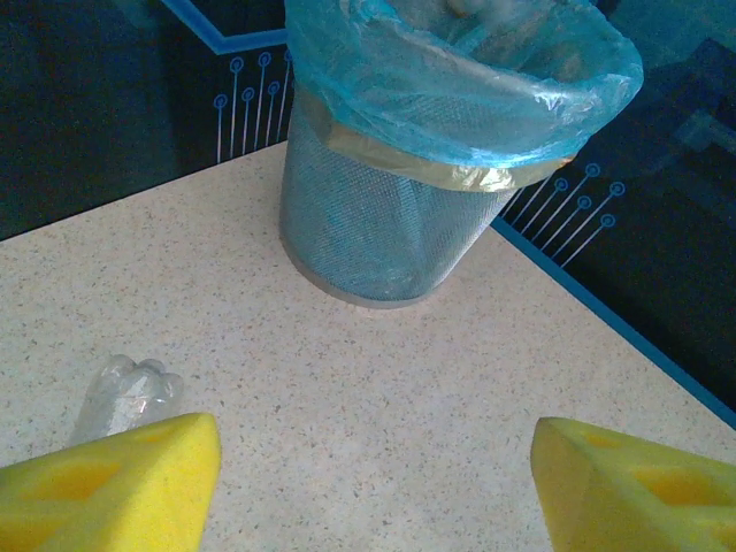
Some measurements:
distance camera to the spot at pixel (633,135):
501 millimetres
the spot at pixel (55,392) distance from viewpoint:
346 millimetres
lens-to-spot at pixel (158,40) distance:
389 millimetres
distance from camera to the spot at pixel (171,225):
473 millimetres
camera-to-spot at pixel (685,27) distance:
430 millimetres
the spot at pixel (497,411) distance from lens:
451 millimetres
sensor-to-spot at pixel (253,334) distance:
425 millimetres
